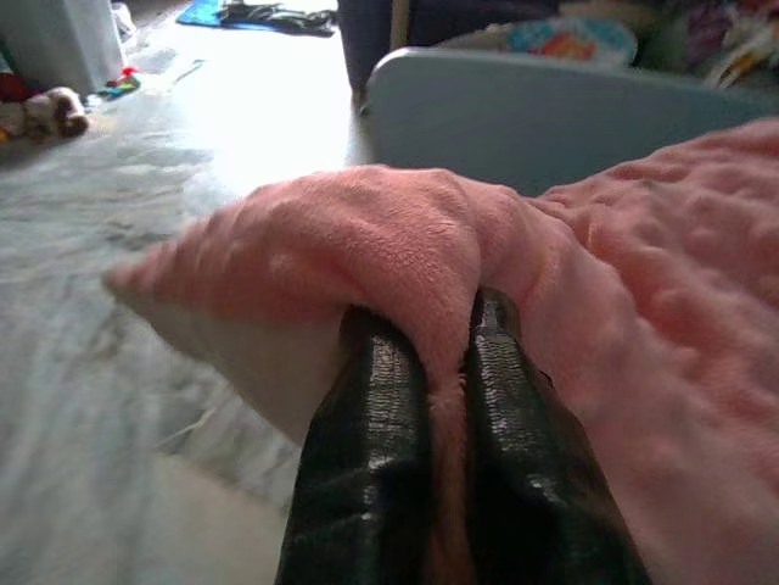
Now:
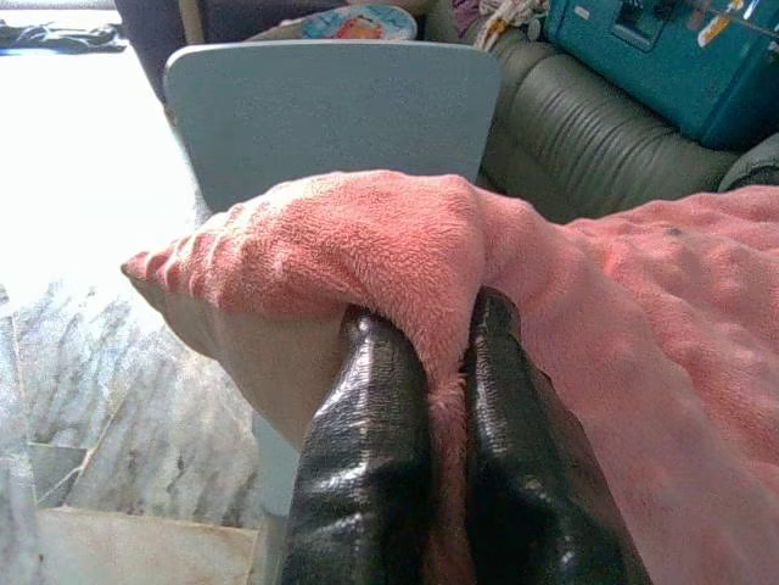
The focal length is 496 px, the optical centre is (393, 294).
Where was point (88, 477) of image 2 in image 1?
[201, 436]
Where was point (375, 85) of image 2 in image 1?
[607, 120]
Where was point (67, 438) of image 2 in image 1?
[194, 392]
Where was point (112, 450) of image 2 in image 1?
[227, 417]
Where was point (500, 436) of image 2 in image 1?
on the gripper
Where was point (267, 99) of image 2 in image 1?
[476, 115]
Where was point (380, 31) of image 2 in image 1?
[592, 50]
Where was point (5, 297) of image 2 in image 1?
hidden
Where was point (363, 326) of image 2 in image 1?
moved
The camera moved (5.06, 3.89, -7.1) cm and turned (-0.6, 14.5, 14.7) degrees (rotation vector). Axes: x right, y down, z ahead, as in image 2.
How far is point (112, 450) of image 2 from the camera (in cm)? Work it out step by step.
Match in image 1: (227, 417)
Lens distortion: small
Corrected for the turn = (227, 417) rotated by (0.6, -14.5, -14.7) degrees = (116, 486)
Shift in y = 486 − 450 = 36 px
Pixels from centre = 486 − 294 = 192 px
Depth = (focal length × move down − pixels from centre × move ahead) ÷ shift = (496 × 3.89 − 192 × (-7.1)) ÷ 36 = (1929.44 − (-1363.2)) ÷ 36 = 3292.64 ÷ 36 = 91.5 cm
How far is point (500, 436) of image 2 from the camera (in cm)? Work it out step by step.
Match in image 1: it moves with the camera, so can't triangulate
Depth ≈ 6.0 cm
